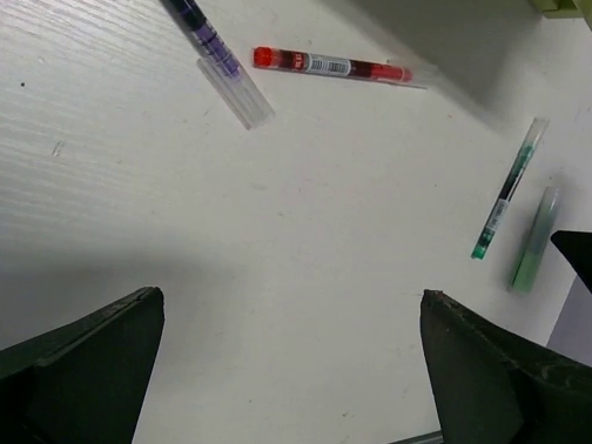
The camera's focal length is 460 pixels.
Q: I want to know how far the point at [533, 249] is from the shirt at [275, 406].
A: I'd need a view that shows the shirt, and this one doesn't.
Q: the depth at the point at [8, 220]?
A: 19.1 centimetres.
Q: Point to a red-and-white pen, then give the depth in cm.
A: [331, 65], 25.7 centimetres
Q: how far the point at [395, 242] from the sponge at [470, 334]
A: I don't see a sponge.
